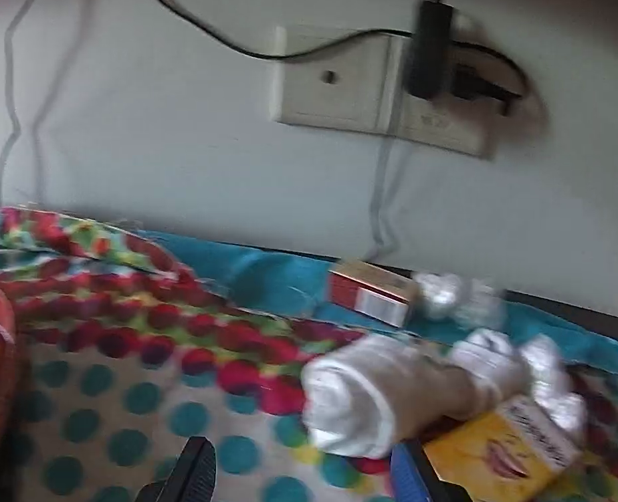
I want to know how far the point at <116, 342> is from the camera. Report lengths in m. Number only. 0.250
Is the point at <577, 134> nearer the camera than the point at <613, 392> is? no
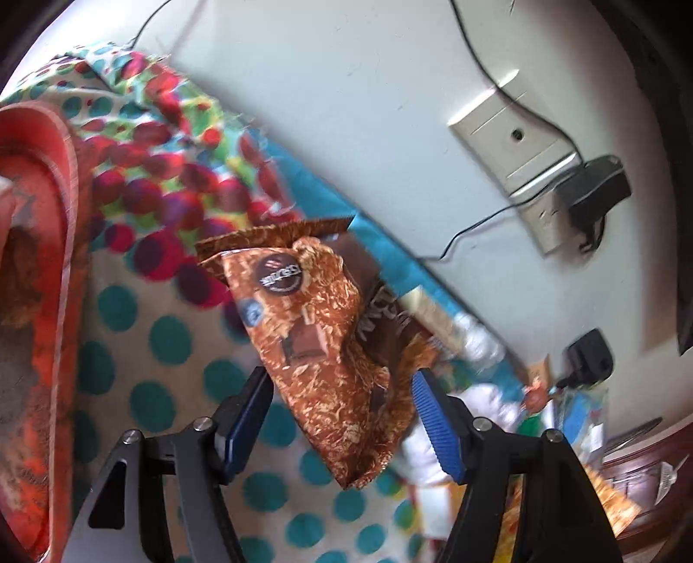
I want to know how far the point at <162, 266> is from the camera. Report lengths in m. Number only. 0.117
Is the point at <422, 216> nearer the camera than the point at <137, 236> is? no
